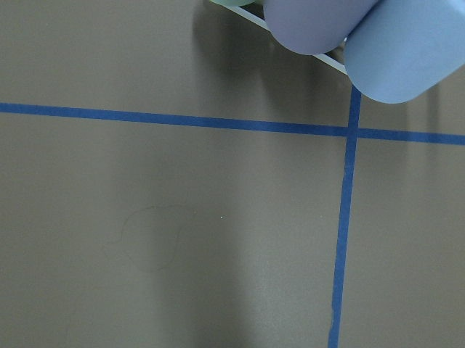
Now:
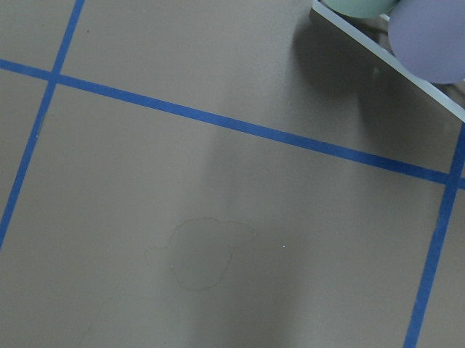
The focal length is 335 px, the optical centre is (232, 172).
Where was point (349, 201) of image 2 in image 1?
[269, 167]
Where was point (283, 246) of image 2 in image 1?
[221, 217]
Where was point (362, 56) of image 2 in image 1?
[258, 34]
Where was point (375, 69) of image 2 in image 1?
[271, 44]
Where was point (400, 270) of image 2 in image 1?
[321, 216]
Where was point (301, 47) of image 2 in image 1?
[202, 35]
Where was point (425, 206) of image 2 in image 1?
[332, 158]
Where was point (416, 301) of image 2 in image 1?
[338, 238]
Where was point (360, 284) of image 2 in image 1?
[291, 235]
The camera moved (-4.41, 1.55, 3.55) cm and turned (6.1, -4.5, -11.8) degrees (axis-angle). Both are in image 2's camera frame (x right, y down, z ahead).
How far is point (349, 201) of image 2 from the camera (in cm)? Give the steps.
Match in image 1: (269, 167)
Lens distortion: small
Without the rotation = (269, 167) rotated by (-6.1, 4.5, 11.8) degrees = (293, 213)
Shift in x = 293 − 349 = -56 px
Pixels from centre = 293 − 232 = 61 px
Depth = (focal length × move right − pixels from centre × move ahead) / shift = (335 × (-4.41) − 61 × 3.55) / (-56) = (-1477.35 − 216.55) / (-56) = -1693.9 / (-56) = 30.2 cm
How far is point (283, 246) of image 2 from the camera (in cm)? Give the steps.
Match in image 1: (221, 217)
Lens distortion: small
Without the rotation = (221, 217) rotated by (-6.1, 4.5, 11.8) degrees = (234, 253)
Shift in x = 234 − 283 = -49 px
Pixels from centre = 234 − 232 = 2 px
Depth = (focal length × move right − pixels from centre × move ahead) / shift = (335 × (-4.41) − 2 × 3.55) / (-49) = (-1477.35 − 7.1) / (-49) = -1484.45 / (-49) = 30.3 cm
